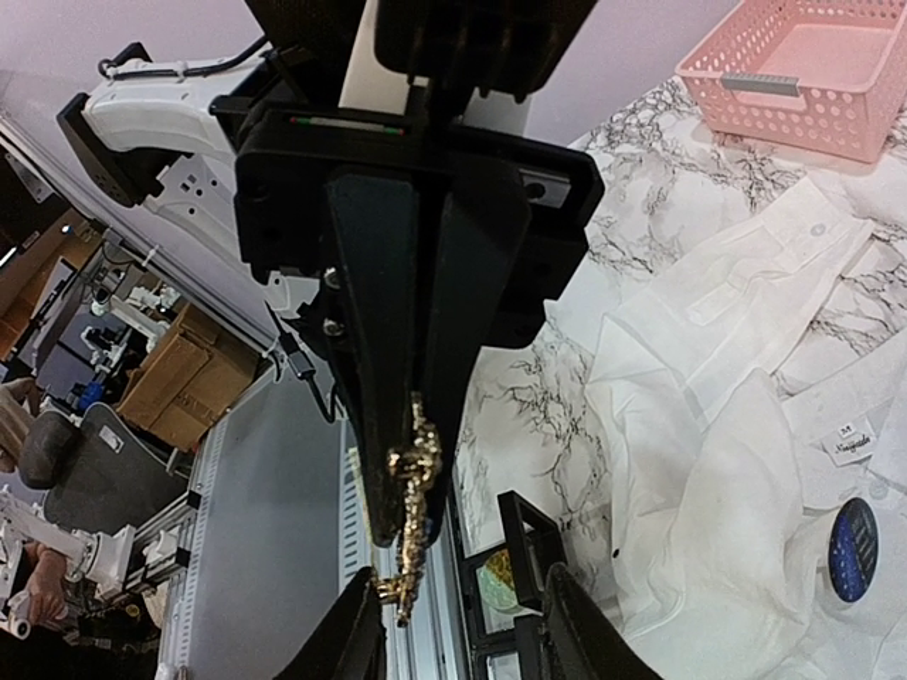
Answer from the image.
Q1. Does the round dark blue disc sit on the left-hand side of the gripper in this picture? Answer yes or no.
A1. no

